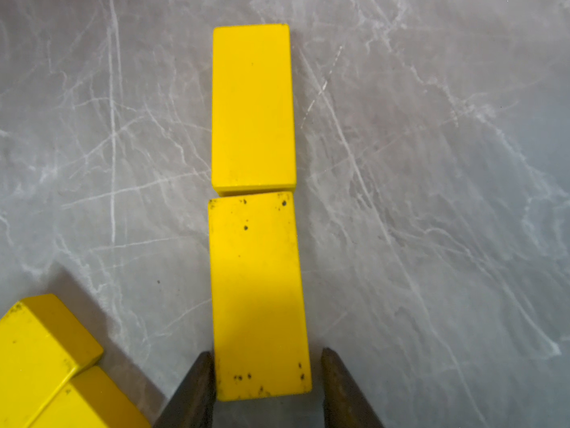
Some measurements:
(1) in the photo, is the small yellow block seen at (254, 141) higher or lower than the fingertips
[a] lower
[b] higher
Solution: [b]
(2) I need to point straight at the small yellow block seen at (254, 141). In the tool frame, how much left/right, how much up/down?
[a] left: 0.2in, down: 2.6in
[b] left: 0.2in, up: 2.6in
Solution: [b]
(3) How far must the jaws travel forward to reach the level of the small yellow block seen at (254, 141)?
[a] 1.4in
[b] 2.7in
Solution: [a]
